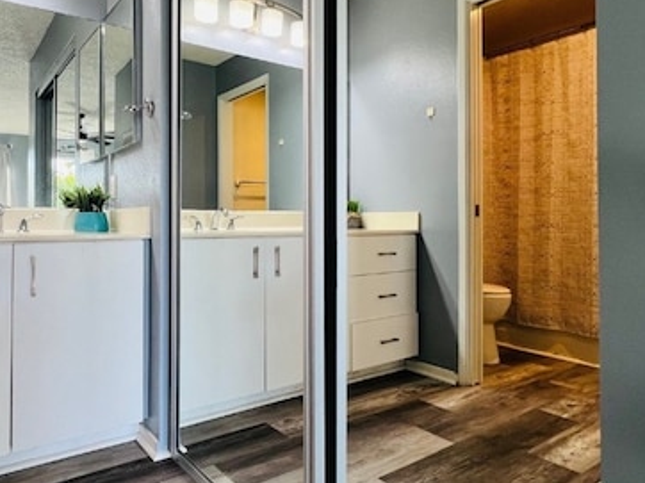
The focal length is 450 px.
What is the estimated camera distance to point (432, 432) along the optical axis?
2029 millimetres

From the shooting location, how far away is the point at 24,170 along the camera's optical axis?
1.82 metres

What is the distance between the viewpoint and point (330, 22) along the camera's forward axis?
1112mm

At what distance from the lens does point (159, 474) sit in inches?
61.4

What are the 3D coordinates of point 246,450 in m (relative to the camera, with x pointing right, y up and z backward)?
(-0.31, -0.80, -1.75)

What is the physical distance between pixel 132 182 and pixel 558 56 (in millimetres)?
2780

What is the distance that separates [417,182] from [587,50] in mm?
1366

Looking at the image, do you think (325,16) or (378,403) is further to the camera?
(378,403)

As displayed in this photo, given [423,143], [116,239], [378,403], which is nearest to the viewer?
[116,239]

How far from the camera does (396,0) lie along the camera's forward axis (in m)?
2.64

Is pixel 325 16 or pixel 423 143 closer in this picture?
pixel 325 16

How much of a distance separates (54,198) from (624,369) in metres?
2.23

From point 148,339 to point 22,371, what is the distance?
18.8 inches

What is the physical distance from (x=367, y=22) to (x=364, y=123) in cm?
59

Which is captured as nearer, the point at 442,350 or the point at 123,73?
the point at 123,73

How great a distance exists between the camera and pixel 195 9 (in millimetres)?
1769

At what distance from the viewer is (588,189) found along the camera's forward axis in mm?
3059

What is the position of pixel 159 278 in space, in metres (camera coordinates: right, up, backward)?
(-0.66, -0.15, -1.70)

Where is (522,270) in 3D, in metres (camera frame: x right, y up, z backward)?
(1.30, -0.17, -3.37)

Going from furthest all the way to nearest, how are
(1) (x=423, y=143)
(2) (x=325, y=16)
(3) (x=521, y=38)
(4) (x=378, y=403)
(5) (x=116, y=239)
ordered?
(3) (x=521, y=38), (1) (x=423, y=143), (4) (x=378, y=403), (5) (x=116, y=239), (2) (x=325, y=16)

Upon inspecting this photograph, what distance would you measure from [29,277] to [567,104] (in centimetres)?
320

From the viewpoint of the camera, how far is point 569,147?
312 cm

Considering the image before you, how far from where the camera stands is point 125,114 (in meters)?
1.89
